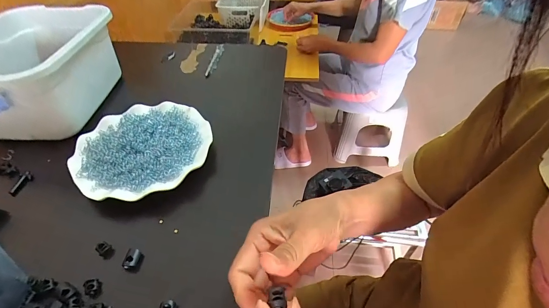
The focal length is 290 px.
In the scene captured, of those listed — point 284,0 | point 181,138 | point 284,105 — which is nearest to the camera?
point 181,138

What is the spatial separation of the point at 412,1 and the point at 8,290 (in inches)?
38.25

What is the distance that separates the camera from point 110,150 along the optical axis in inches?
14.96

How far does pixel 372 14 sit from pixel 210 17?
1.982 feet

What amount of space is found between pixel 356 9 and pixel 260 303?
4.271 ft

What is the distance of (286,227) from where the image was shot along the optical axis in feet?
0.86

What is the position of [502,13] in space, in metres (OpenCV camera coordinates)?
(1.594, -0.987, 2.041)

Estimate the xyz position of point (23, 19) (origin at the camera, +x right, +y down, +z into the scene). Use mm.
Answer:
(-421, -226, 489)

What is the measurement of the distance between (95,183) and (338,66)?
0.99 m

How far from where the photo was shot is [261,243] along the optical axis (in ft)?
0.84

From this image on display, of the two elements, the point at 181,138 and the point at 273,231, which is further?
the point at 181,138

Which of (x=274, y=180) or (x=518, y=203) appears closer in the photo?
(x=518, y=203)

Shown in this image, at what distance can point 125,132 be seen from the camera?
0.39 m

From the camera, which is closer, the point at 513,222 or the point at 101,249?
the point at 513,222

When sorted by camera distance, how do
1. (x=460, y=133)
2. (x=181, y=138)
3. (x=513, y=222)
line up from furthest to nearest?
(x=181, y=138) > (x=460, y=133) > (x=513, y=222)

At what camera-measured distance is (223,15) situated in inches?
45.93

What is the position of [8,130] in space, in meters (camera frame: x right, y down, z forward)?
(-0.377, -0.033, 0.413)

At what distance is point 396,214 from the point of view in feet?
1.22

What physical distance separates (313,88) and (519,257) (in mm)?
974

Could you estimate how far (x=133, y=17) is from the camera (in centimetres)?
95.1

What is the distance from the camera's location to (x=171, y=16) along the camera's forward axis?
4.226 ft

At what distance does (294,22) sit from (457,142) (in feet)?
3.46

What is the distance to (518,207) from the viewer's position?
212 millimetres
